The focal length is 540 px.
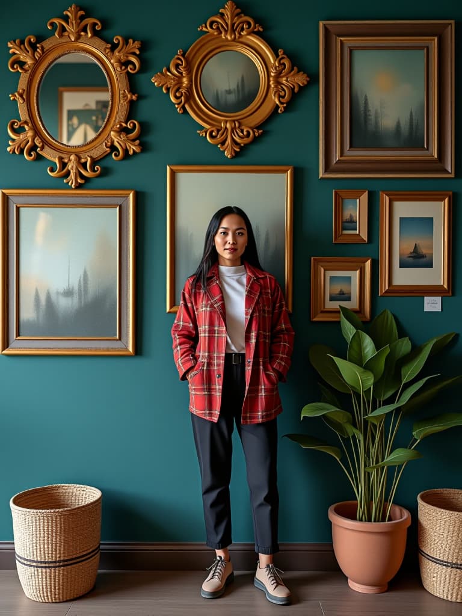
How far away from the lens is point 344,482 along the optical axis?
254 cm

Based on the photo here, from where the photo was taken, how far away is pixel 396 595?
7.46ft

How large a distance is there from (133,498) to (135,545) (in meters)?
0.21

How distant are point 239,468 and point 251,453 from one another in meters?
0.27

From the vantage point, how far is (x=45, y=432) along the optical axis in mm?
2561

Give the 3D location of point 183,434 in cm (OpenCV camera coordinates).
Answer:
(-23, 59, 255)

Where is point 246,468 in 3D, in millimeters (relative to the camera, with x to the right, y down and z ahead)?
(69, 695, 2348)

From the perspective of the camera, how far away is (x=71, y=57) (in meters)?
2.51

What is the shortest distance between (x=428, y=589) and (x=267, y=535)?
716 mm

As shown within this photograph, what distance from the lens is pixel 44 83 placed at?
2.53m

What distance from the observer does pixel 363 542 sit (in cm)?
222

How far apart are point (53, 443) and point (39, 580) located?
59cm

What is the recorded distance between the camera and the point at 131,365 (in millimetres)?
2551

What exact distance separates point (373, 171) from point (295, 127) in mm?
418

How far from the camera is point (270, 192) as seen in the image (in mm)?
2516

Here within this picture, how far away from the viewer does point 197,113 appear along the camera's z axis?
2512 millimetres

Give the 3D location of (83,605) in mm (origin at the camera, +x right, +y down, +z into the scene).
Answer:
(-595, 1199, 2182)

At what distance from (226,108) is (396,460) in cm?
172
